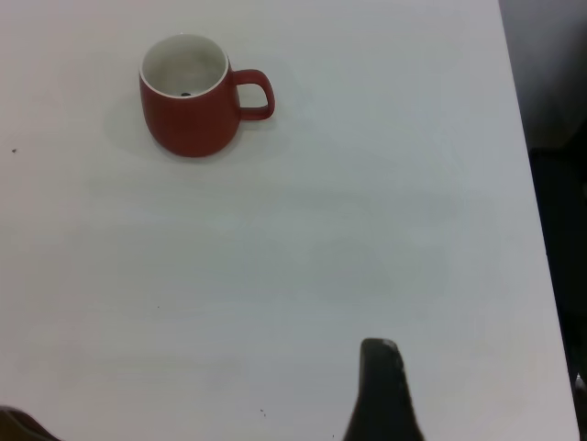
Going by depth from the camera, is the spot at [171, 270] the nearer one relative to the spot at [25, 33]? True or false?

True

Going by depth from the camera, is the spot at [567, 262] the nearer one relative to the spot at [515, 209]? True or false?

False

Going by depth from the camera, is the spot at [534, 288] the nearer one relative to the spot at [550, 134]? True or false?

True

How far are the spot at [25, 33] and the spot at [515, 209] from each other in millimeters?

578mm

